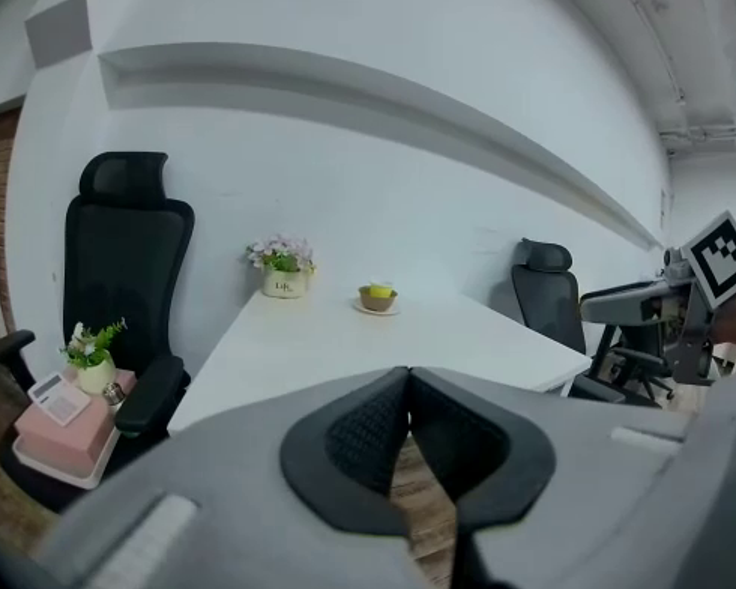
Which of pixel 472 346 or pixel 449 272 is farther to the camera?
pixel 449 272

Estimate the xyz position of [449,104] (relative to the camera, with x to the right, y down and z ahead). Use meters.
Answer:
(0.268, -0.666, 0.591)

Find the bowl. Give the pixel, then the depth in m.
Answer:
[377,302], 0.635 m

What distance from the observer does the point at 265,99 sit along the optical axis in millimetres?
569

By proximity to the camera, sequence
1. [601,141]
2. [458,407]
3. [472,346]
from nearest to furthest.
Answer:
[458,407], [472,346], [601,141]

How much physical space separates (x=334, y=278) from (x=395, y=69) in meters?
0.729

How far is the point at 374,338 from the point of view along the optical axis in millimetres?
502

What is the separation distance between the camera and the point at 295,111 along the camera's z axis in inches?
23.81

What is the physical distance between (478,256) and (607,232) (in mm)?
1575

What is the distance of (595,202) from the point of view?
3.590ft

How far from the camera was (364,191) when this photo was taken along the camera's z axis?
0.743 meters

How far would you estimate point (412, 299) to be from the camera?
0.808m

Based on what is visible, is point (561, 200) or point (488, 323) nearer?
point (488, 323)

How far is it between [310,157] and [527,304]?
1.035m

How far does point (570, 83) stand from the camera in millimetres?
613

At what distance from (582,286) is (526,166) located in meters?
1.112

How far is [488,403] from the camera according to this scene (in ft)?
0.235

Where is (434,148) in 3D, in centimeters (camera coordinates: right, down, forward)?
(24.9, -57.2, 74.2)
